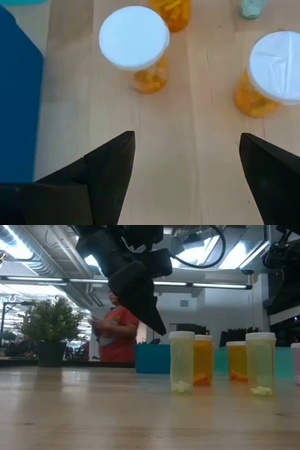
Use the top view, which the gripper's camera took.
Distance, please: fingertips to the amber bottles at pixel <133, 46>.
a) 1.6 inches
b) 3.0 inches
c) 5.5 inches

b) 3.0 inches

